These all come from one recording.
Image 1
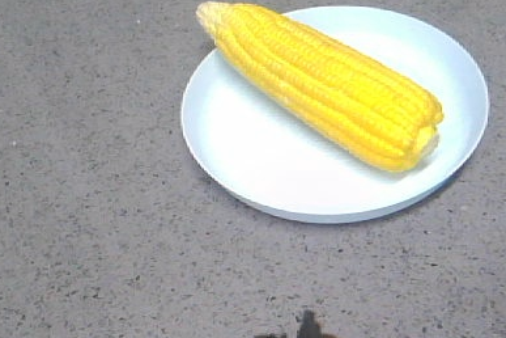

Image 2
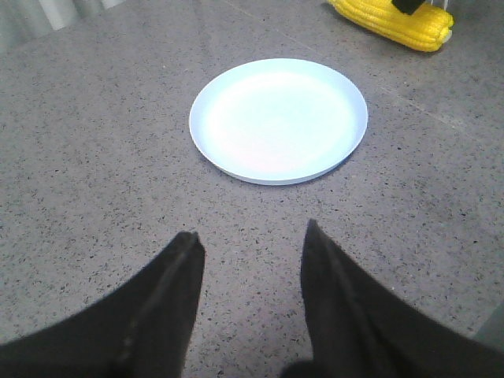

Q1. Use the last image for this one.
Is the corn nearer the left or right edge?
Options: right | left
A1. right

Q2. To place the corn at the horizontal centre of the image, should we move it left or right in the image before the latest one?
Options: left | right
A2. left

